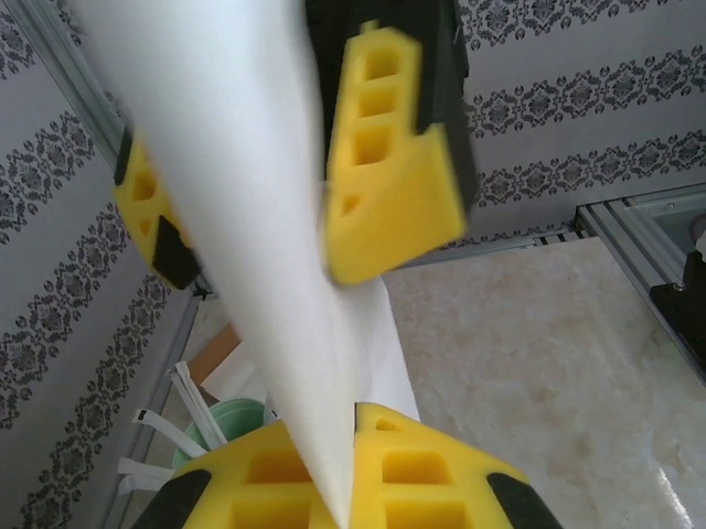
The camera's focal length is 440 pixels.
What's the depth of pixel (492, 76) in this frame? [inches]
24.3 inches, roughly.

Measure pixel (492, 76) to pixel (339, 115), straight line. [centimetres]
That's roughly 60.5 centimetres.

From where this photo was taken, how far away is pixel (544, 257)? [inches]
Around 27.3 inches.

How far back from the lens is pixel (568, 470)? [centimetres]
Its depth is about 45.5 centimetres.

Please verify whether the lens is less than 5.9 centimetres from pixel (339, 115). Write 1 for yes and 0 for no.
0

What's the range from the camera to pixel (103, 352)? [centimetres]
That's 61.0 centimetres.

